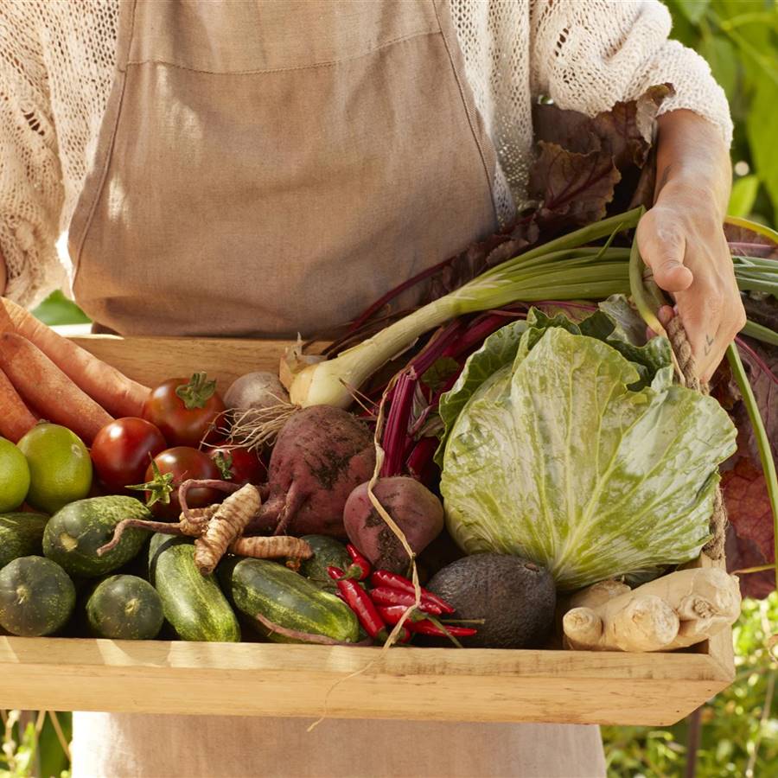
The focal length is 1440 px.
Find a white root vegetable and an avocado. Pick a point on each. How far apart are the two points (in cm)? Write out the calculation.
White root vegetable: pixel (653, 611), depth ≈ 107.4 cm
Avocado: pixel (500, 598), depth ≈ 112.4 cm
Gap in the image plane ≈ 11.1 cm
Depth gap = 112.4 - 107.4 = 5.0 cm
Distance = √(gap in the image plane² + depth gap²) = √(11.1² + 5.0²) = 12.2 cm
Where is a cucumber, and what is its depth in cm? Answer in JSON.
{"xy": [288, 600], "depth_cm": 114.8}
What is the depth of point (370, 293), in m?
1.527
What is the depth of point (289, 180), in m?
1.452
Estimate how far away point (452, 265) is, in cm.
150.9
